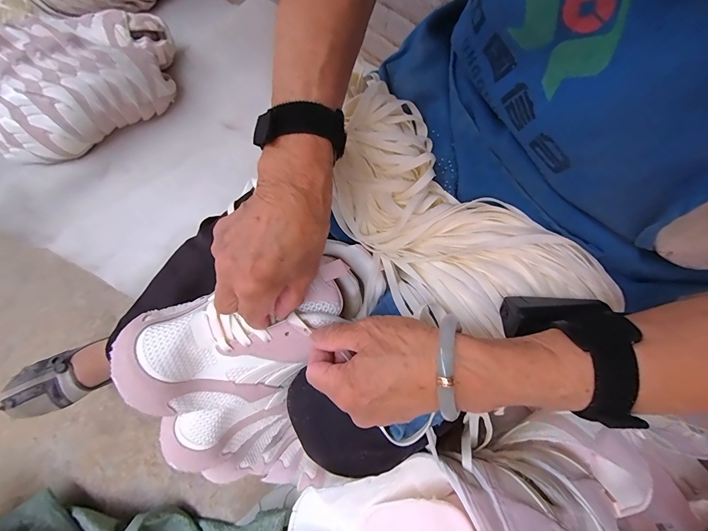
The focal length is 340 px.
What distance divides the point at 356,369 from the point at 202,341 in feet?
0.47

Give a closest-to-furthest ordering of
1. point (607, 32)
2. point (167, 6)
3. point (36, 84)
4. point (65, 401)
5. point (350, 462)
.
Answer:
point (607, 32) < point (350, 462) < point (65, 401) < point (36, 84) < point (167, 6)

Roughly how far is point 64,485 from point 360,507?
23.29 inches

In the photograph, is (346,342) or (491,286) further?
(491,286)

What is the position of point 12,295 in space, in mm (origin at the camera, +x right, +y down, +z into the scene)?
(-712, 62, 702)

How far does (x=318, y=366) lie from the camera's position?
246 mm

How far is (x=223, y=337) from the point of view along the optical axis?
0.28 meters

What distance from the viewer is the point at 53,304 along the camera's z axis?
0.69 metres

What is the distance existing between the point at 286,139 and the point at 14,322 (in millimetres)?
829

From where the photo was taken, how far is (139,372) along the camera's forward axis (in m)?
0.27

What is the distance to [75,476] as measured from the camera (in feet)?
1.98

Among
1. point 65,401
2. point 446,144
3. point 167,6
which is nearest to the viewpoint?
point 446,144

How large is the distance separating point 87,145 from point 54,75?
5.43 inches

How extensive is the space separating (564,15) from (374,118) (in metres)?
0.15

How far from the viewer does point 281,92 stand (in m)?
0.22

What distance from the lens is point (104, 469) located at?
0.61 meters

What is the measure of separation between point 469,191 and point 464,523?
307 mm

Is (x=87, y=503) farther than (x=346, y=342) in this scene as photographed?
Yes

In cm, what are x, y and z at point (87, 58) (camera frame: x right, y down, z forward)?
(-53.0, -41.1, 66.8)

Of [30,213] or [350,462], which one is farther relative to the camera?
[30,213]

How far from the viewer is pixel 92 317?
0.68m

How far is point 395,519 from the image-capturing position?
337 millimetres

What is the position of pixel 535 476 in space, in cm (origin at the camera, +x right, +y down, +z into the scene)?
(17.4, 20.3, 32.4)
